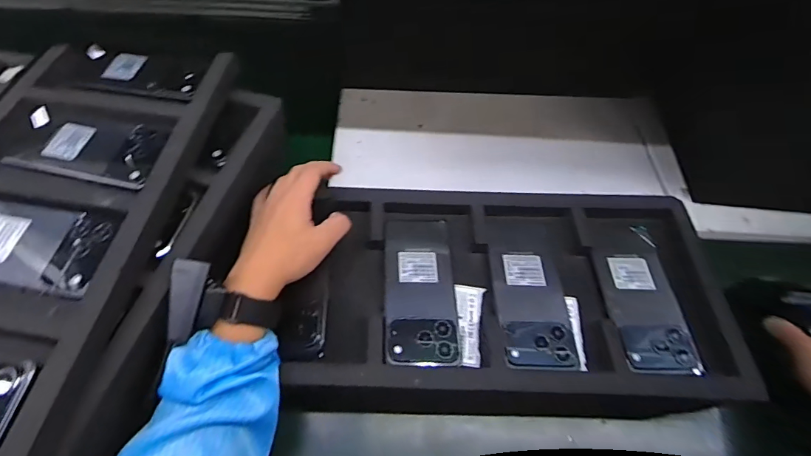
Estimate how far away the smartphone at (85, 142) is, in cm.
44.3
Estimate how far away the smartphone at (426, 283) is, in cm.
46.2
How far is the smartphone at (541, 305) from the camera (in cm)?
45.4
